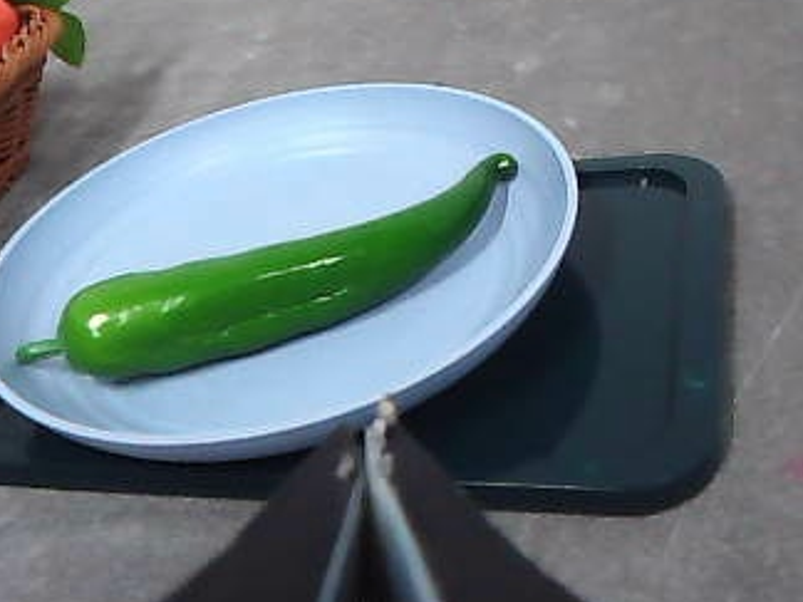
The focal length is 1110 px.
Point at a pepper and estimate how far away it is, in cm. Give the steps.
Pixel: (271, 281)
Edge pixels: (262, 246), (292, 338)
Size in pixels = √((292 - 262)² + (338 - 246)²) = 97 px
Actual size ≈ 3.0 cm
Depth = focal length × actual size / size in pixels = 1110 × 3.0 / 97 = 34.3 cm
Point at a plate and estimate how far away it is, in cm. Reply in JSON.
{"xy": [199, 204], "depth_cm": 42.9}
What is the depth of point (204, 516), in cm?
30.6
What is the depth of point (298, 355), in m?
0.344
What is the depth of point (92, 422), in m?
0.326
